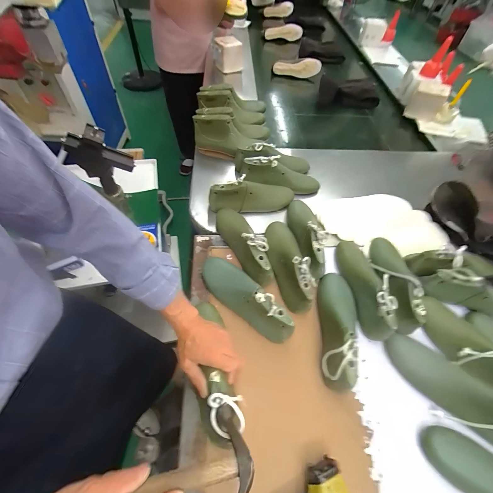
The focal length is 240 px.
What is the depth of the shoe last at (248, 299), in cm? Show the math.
Endpoints: (203, 264), (291, 335)
True size ≈ 24.7 cm
Apparent size = √((291 − 203)² + (335 − 264)²) = 113 px
Distance from the camera = focal length × true size ÷ apparent size = 240 × 24.7 ÷ 113 = 52.5 cm
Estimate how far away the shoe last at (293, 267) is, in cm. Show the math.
Endpoints: (274, 222), (304, 312)
True size ≈ 23.0 cm
Apparent size = √((304 − 274)² + (312 − 222)²) = 95 px
Distance from the camera = focal length × true size ÷ apparent size = 240 × 23.0 ÷ 95 = 58.1 cm
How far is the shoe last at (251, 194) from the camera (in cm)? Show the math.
Endpoints: (208, 194), (294, 194)
True size ≈ 24.7 cm
Apparent size = 294 − 208 = 86 px
Distance from the camera = focal length × true size ÷ apparent size = 240 × 24.7 ÷ 86 = 68.9 cm
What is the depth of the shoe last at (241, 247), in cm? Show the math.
Endpoints: (222, 209), (270, 281)
True size ≈ 22.0 cm
Apparent size = √((270 − 222)² + (281 − 209)²) = 87 px
Distance from the camera = focal length × true size ÷ apparent size = 240 × 22.0 ÷ 87 = 60.7 cm
